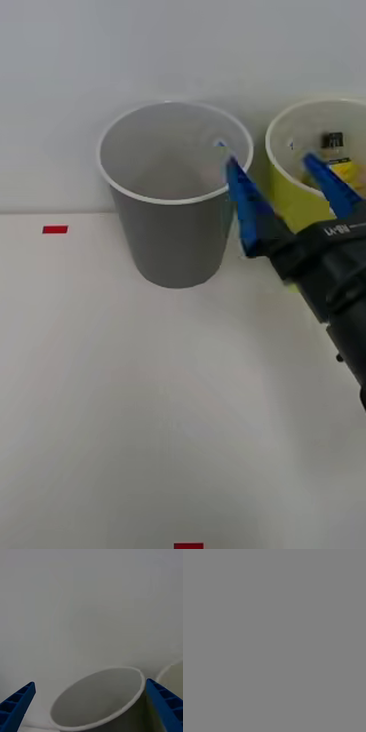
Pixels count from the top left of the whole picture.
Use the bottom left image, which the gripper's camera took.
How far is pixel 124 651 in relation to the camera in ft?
1.139

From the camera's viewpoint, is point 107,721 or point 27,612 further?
point 27,612

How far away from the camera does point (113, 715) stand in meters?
0.214

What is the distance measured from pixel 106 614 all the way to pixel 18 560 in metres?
0.299

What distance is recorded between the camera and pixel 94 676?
397mm

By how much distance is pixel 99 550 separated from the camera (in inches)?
12.35

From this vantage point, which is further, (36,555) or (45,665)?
(45,665)

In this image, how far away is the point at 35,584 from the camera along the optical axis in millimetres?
406

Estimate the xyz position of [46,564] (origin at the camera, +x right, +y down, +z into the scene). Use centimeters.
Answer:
(-11.4, -19.4, 37.7)

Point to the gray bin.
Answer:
(100, 711)

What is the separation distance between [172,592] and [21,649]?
18.23 inches

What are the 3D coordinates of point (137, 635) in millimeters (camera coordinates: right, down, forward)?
(98, -9, 321)

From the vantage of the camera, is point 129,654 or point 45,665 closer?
point 129,654

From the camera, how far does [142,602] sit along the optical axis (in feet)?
0.971

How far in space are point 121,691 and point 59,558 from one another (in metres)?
0.354

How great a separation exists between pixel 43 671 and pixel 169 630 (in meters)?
0.393

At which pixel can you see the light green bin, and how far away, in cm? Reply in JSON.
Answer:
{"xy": [172, 675], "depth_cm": 27.4}

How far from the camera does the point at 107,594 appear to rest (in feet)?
1.055

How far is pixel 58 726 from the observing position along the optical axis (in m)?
0.242
